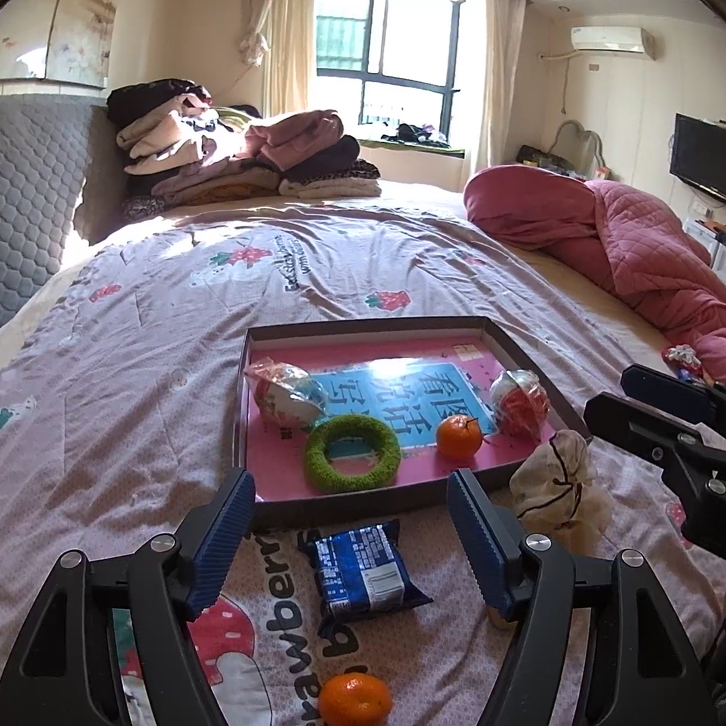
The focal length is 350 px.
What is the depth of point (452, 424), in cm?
26.8
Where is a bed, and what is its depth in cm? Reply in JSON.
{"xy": [98, 391], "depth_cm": 30.5}
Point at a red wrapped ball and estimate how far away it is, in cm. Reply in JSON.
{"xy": [519, 402], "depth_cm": 27.2}
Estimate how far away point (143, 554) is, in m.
0.066
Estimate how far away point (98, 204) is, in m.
0.788
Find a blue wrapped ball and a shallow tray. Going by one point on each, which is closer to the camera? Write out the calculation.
Blue wrapped ball: pixel (285, 394), depth ≈ 26.5 cm
Shallow tray: pixel (405, 330), depth ≈ 41.3 cm
Compare the depths: 26.5 < 41.3
Answer: blue wrapped ball
